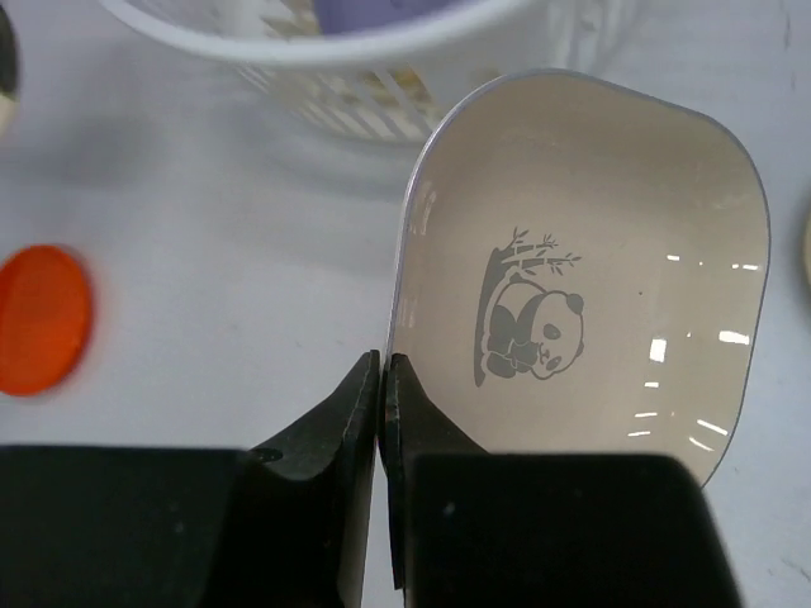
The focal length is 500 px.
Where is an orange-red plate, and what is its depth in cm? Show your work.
Pixel: (42, 317)
Edge pixels: (47, 246), (47, 389)
Size in the image = 389 - 246 = 143 px
Actual size ≈ 14.3 cm
Depth = focal length · actual size / size in the image = 500 · 14.3 / 143 = 50.0 cm
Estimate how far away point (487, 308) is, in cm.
19.0
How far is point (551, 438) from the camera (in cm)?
20.5
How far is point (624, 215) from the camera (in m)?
0.203
